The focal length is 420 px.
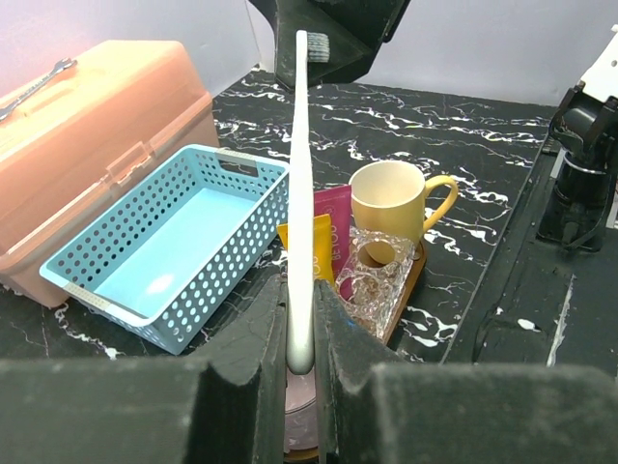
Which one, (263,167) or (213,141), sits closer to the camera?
(263,167)

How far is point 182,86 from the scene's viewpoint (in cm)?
66.5

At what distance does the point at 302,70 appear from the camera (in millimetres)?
209

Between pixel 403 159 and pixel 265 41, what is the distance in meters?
0.579

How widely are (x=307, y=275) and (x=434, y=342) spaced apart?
14.25 inches

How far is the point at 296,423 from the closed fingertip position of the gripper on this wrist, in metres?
0.211

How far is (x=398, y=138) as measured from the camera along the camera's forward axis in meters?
0.737

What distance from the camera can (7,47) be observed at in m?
0.634

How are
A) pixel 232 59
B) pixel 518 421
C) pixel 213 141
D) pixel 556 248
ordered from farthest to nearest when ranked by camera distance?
pixel 232 59
pixel 213 141
pixel 556 248
pixel 518 421

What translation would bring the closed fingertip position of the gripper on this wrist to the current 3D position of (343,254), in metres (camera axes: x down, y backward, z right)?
(0.003, -0.263, 0.037)

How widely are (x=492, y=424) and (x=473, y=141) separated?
2.396 feet

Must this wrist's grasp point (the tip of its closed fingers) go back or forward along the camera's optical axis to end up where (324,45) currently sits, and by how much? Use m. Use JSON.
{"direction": "forward", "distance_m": 0.084}

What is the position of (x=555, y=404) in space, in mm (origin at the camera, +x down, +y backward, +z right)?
(13, -32, 19)

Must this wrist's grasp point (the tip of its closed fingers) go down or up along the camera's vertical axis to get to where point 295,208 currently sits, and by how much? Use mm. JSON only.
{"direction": "up", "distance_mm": 27}

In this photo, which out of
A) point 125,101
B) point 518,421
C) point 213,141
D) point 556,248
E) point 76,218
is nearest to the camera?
point 518,421

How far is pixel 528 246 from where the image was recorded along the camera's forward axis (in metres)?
0.521

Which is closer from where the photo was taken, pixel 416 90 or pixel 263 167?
pixel 263 167

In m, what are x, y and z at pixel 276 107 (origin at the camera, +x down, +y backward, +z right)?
(-0.267, -0.901, -0.070)

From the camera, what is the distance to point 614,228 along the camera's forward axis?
1.695 feet

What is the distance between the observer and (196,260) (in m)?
0.596

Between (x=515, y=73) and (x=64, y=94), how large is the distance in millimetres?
762

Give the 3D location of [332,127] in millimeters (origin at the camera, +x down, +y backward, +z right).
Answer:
(-201, -804, 45)

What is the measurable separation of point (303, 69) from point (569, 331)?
39.8 centimetres

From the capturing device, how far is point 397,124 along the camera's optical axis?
0.773 metres

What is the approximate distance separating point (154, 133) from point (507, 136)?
1.861 ft

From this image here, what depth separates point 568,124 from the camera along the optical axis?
481 mm

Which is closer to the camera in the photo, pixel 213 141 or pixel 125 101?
pixel 125 101
